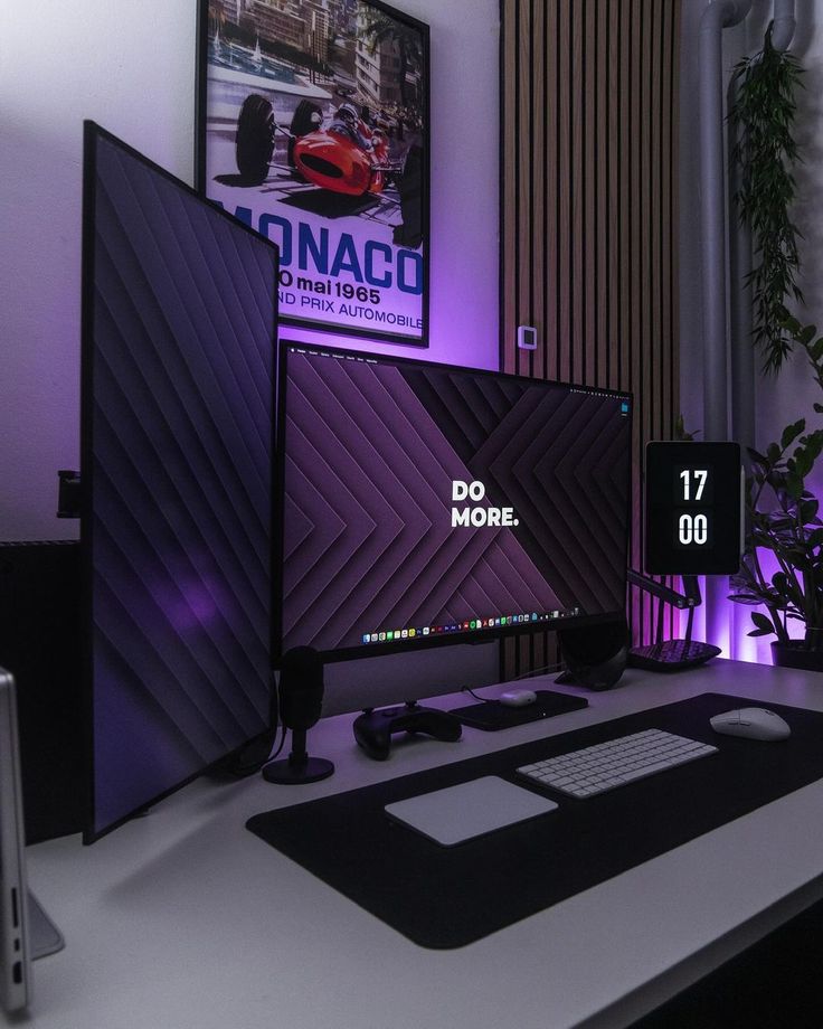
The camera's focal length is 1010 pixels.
- Bigger in real life: the microphone or the black game controller?
- In real life, the microphone.
- Which of the second computer monitor seen at x=442, y=504 and the computer monitor seen at x=170, y=481 is at the greater distance from the camera?
- The second computer monitor is farther.
- narrower than 0.29 m, the second computer monitor seen at x=442, y=504? Write 1 for yes and 0 for no.
- 0
- The white wireless mouse seen at x=751, y=724, length end to end?
- About 0.11 m, I think.
